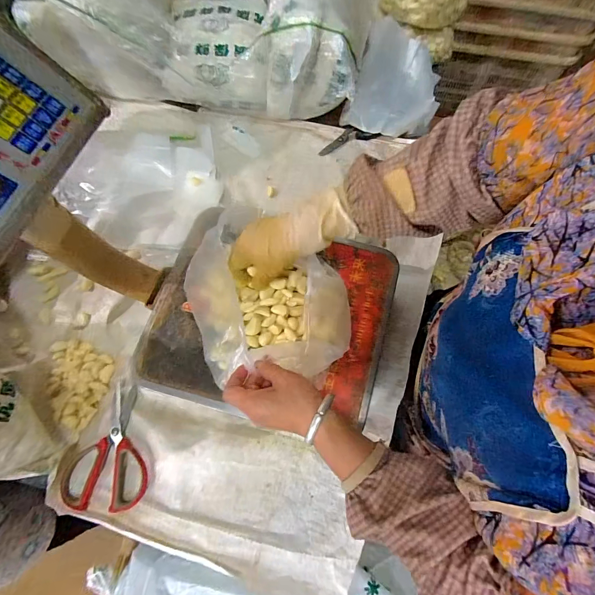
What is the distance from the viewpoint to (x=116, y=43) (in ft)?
1.998

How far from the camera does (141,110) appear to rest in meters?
0.761

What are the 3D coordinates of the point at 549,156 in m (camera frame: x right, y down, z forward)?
(0.192, -0.107, 0.235)

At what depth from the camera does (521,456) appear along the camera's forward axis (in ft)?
0.642

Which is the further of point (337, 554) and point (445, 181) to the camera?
point (337, 554)

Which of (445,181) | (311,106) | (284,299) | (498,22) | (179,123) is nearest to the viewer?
(445,181)

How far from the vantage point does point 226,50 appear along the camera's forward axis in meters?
0.700

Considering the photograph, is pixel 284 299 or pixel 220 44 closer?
pixel 284 299

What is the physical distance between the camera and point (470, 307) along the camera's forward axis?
275 millimetres

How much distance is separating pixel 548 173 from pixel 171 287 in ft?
1.588

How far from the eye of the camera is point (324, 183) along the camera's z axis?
26.40 inches

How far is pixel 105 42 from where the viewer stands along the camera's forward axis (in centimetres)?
62.0

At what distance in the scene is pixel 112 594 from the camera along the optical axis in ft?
2.374

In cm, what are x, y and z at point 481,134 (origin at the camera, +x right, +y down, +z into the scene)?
(16.4, -14.3, 27.9)

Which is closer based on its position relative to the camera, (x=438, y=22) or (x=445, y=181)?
(x=445, y=181)

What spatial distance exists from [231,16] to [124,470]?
88.0 cm

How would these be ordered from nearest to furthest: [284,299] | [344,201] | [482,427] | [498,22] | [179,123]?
[482,427]
[344,201]
[284,299]
[179,123]
[498,22]

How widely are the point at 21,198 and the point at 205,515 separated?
45.8 centimetres

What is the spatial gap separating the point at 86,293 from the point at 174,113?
0.424 m

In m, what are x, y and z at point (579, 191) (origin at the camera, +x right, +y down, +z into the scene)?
(0.201, -0.075, 0.218)

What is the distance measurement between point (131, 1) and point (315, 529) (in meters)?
0.904

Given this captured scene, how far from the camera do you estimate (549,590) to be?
0.528 ft

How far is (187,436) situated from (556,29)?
1.653m
